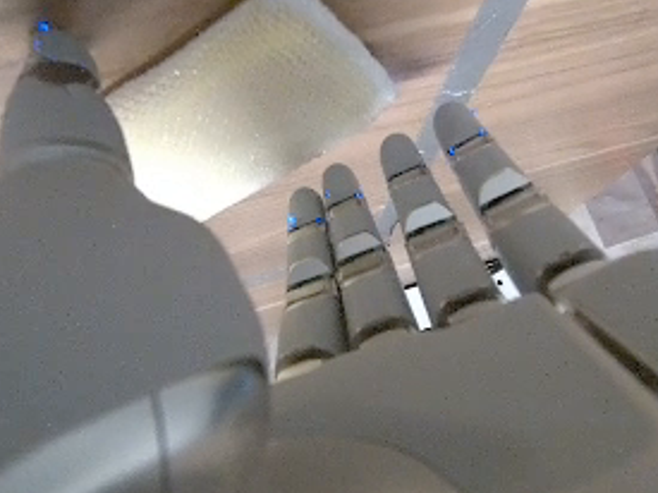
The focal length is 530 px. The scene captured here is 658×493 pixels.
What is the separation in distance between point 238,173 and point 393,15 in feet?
0.232

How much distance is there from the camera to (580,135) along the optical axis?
0.322 m

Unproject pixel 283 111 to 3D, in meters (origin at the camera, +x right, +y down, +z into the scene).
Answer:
(-0.015, -0.040, 0.165)

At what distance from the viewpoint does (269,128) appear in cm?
17.0

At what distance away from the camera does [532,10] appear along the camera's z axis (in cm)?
18.4

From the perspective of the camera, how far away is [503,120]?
0.869 ft

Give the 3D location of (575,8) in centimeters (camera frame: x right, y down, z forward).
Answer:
(8.9, -8.0, 19.1)

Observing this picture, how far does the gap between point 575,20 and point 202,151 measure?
0.146 m

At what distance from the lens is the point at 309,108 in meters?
0.167

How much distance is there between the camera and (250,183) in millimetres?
192

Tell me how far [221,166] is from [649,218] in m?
0.618

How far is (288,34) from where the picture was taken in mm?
141

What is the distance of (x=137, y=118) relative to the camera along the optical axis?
0.153 metres

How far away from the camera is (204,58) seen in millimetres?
143

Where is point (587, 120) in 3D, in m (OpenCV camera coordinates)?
(0.146, -0.066, 0.302)

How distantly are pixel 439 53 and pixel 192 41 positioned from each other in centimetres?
9.3
